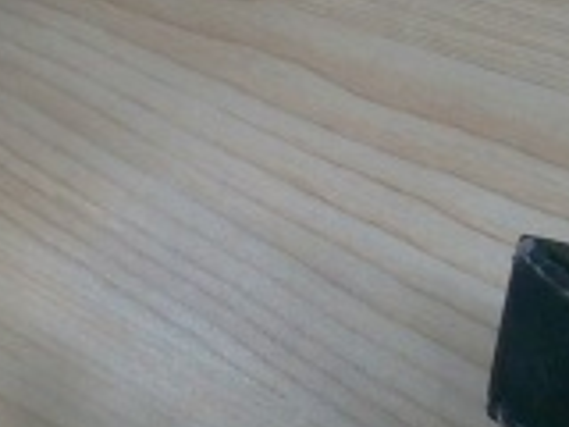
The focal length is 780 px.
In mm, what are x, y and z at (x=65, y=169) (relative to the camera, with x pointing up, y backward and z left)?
(9, -157, 46)

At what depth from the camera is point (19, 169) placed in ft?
0.516

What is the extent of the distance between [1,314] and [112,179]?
0.037 meters

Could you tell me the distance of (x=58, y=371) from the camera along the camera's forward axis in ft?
0.417

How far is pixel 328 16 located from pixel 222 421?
0.103m

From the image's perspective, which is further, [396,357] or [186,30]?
[186,30]

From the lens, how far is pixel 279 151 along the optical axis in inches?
6.26

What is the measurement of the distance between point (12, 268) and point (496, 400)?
86 millimetres

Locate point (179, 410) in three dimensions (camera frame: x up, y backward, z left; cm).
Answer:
(-3.2, -12.3, 1.7)

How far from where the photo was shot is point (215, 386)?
0.412ft

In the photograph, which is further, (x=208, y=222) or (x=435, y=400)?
(x=208, y=222)

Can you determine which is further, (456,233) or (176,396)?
(456,233)

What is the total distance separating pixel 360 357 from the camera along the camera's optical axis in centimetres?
12.9

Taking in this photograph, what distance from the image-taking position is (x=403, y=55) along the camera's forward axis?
6.96 inches

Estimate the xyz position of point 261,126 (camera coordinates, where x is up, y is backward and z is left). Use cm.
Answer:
(1.8, -16.4, 0.5)

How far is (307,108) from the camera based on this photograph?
167mm

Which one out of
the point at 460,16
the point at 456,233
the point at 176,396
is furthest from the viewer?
the point at 460,16

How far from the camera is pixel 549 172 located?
0.506 ft

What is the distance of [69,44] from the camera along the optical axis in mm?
183

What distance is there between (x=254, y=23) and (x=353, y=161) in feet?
0.162

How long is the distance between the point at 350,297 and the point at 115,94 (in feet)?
0.239

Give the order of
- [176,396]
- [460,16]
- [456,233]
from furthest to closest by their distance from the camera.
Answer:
[460,16]
[456,233]
[176,396]

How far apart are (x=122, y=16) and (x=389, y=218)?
0.288 feet
